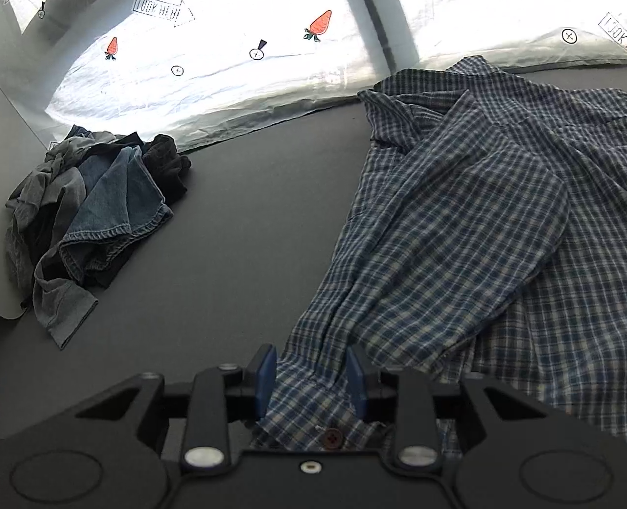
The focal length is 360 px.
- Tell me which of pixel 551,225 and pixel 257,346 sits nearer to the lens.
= pixel 551,225
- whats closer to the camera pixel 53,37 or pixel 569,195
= pixel 569,195
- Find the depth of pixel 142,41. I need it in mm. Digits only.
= 622
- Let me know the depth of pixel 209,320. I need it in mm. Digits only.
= 346
